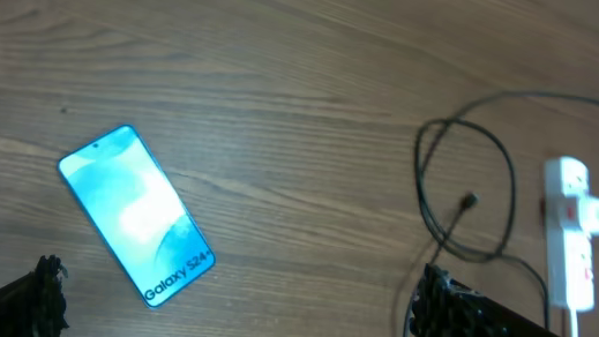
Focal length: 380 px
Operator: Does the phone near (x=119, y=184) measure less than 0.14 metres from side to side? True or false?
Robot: True.
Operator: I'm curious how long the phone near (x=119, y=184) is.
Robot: About 0.156 metres.
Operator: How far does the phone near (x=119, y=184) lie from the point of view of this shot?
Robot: About 0.339 metres.
